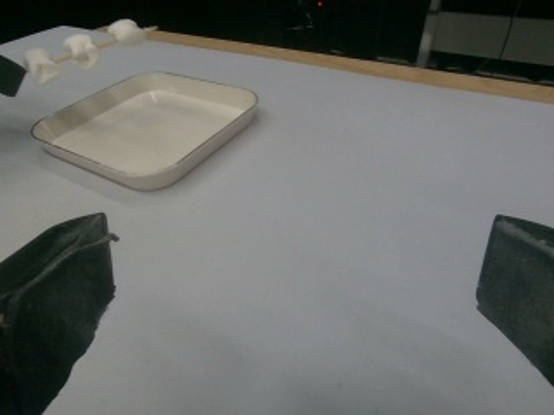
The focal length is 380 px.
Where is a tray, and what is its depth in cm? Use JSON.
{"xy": [144, 128], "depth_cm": 32.9}
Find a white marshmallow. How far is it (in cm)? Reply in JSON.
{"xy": [130, 35], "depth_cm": 28.9}
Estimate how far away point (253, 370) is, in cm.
16.0
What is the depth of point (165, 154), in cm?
29.3
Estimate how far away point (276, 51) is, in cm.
53.0
